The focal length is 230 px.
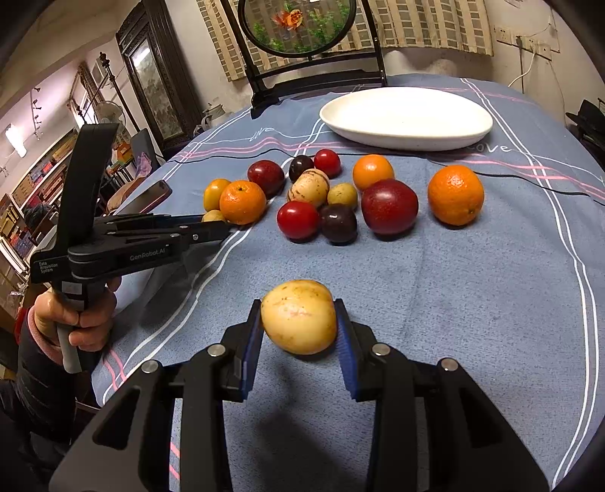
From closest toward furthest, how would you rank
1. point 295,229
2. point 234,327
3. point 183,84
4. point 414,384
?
point 414,384
point 234,327
point 295,229
point 183,84

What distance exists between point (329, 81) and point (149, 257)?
572mm

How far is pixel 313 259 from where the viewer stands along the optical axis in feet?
0.556

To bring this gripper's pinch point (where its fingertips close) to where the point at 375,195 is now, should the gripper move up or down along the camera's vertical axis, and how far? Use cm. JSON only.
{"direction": "up", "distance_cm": 7.2}

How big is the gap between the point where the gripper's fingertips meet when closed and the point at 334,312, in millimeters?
31

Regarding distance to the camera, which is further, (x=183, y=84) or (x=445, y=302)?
(x=183, y=84)

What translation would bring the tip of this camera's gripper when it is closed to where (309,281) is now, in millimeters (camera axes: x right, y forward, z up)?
(4, -18, 20)

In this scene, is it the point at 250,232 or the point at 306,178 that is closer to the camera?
the point at 306,178

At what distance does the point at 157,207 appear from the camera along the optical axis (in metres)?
0.348

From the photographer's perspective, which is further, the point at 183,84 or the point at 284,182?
the point at 183,84

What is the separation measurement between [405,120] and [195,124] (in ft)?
5.160

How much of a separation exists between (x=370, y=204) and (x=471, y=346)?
11.1 centimetres

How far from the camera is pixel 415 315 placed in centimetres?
11.8

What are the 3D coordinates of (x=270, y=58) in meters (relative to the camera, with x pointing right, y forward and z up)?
(-0.162, 0.968, 1.048)

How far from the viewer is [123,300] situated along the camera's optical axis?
19.6cm

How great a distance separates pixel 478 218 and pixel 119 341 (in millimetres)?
328

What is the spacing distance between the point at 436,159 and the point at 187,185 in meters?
0.368

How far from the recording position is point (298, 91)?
0.517 m

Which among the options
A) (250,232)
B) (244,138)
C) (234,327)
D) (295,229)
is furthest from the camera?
(244,138)

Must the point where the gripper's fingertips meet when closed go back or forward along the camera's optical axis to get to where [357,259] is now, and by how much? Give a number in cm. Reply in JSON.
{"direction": "forward", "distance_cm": 2.9}

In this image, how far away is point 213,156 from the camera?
1.297 ft

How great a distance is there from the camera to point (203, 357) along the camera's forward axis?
0.070 m

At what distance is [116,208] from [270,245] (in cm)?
203.5

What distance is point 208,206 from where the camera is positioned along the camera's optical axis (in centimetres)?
23.8

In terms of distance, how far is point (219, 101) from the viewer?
4.473 ft

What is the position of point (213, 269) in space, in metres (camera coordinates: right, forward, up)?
(-0.074, 0.191, -0.019)

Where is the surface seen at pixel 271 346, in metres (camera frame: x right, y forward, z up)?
(-0.017, 0.132, -0.060)
